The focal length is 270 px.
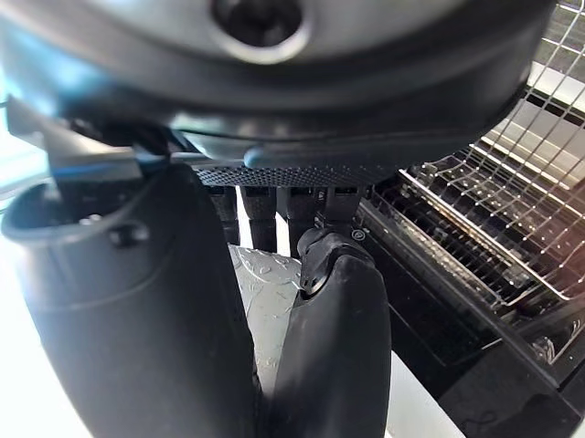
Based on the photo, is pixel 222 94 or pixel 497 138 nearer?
pixel 222 94

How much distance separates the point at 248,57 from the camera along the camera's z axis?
0.04m

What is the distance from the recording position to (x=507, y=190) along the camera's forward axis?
1.203 feet

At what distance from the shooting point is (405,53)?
4.5 centimetres

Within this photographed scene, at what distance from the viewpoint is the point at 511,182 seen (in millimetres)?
369

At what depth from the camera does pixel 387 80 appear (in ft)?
0.16

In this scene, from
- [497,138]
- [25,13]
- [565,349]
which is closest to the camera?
[25,13]

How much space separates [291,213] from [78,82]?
0.341 feet

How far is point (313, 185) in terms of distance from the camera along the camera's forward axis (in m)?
0.08

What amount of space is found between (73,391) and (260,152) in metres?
0.06

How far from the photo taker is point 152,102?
0.05m

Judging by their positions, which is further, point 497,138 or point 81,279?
point 497,138

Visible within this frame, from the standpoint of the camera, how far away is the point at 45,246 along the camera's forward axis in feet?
0.14

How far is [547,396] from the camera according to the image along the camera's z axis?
8.64 inches

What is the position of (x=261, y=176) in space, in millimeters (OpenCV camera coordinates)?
(-8, -15, 78)

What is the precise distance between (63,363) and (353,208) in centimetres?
11.6

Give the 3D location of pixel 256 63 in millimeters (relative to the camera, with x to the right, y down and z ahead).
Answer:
(-6, -27, 44)

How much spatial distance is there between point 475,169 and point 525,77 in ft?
1.32

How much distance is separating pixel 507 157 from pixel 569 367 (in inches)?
10.64

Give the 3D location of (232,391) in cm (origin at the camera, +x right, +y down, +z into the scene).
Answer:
(-1.3, 3.7, 6.3)

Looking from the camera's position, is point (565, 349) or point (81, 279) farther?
point (565, 349)

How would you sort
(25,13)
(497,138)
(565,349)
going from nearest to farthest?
(25,13) → (565,349) → (497,138)

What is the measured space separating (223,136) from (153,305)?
1.32 inches
